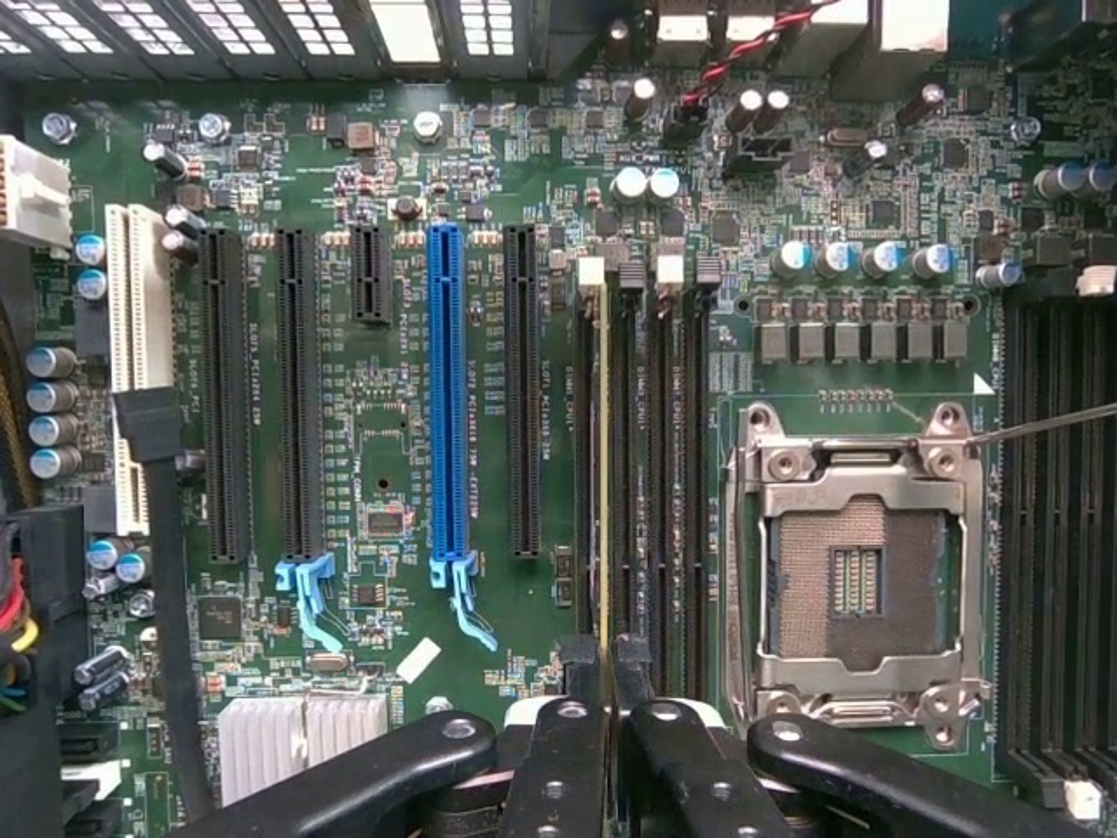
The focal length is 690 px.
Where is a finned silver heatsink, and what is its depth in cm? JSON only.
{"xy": [299, 734], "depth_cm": 19.0}
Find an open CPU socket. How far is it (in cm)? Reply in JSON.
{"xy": [857, 559], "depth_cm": 19.9}
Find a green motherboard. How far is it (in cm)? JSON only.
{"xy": [384, 456], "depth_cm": 19.6}
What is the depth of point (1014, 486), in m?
0.201
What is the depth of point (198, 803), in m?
0.193
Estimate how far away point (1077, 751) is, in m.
0.201
